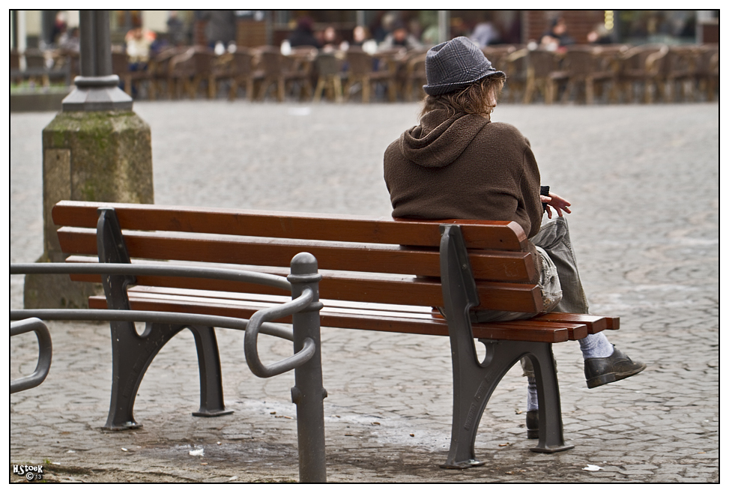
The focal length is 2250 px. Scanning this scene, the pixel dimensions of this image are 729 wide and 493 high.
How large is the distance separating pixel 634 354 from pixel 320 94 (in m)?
35.0

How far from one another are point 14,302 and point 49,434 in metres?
5.21

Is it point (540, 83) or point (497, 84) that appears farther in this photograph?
point (540, 83)

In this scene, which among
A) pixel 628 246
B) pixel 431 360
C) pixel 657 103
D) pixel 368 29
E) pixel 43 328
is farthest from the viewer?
pixel 368 29

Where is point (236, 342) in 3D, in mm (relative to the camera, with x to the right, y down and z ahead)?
(-654, 487, 11492)

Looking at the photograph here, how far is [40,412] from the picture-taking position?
29.8 feet

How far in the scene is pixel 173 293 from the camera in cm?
883

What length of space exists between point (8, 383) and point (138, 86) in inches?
1759

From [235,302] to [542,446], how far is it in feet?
4.57

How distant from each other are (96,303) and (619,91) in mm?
34224

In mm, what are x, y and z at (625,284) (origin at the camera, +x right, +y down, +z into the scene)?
(1538, 223, 13250)

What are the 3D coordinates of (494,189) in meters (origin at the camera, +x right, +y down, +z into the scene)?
(0.42, -0.18, 7.23)

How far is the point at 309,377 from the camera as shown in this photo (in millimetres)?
6395

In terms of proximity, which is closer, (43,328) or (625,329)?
(43,328)

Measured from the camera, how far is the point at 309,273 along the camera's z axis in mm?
6086

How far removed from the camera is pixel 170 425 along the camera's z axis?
8687 mm

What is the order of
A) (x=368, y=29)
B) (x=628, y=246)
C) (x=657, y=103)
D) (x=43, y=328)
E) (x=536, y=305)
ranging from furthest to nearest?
(x=368, y=29), (x=657, y=103), (x=628, y=246), (x=536, y=305), (x=43, y=328)

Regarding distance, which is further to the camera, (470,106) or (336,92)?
(336,92)

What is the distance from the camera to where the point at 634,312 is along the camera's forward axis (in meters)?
11.9

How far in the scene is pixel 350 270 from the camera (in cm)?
770

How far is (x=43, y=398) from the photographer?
31.1ft

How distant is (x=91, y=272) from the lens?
21.8 feet

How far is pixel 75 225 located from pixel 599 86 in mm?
32882
